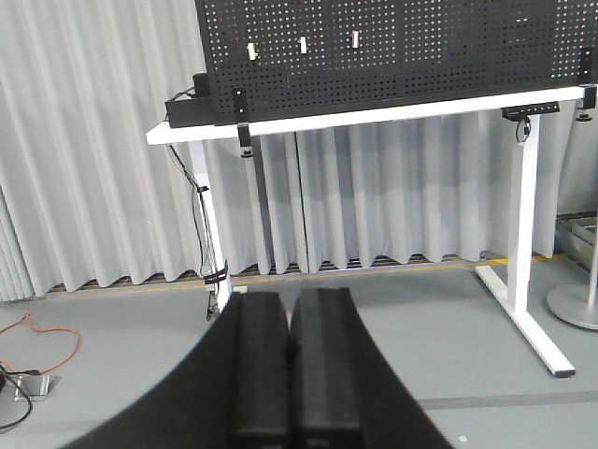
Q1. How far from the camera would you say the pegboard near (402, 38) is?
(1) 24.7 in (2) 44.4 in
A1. (2) 44.4 in

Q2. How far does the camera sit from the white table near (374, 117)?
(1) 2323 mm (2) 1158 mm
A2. (2) 1158 mm

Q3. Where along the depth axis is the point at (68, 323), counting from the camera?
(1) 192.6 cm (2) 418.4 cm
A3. (1) 192.6 cm

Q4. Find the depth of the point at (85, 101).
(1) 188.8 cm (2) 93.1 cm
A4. (1) 188.8 cm

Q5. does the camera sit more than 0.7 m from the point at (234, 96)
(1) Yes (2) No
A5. (1) Yes

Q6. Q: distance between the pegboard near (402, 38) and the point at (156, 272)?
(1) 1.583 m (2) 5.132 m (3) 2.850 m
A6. (1) 1.583 m

